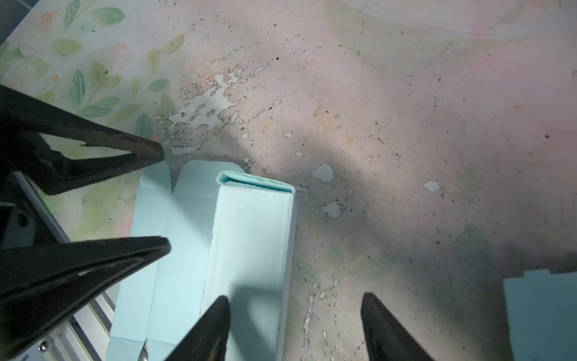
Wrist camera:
1. From the camera, how far is point (380, 198)? Answer in a sentence.
The z-distance from the camera to point (380, 198) is 19.6 cm.
2. Determine whether point (88, 301) is positioned farther from the camera than point (457, 348).
no
3. Checking: how far is point (221, 243) from my camera right now? Answer in a sentence.
In camera coordinates, point (221, 243) has a depth of 10.1 cm.
4. distance from point (380, 198) to point (457, 348)? Answer in a sentence.
The distance separating point (380, 198) and point (457, 348) is roughly 13.2 cm.
5. Where along the depth axis is point (277, 209), counting from the camera? Answer in a sentence.
Looking through the camera, point (277, 209) is about 10.1 cm away.
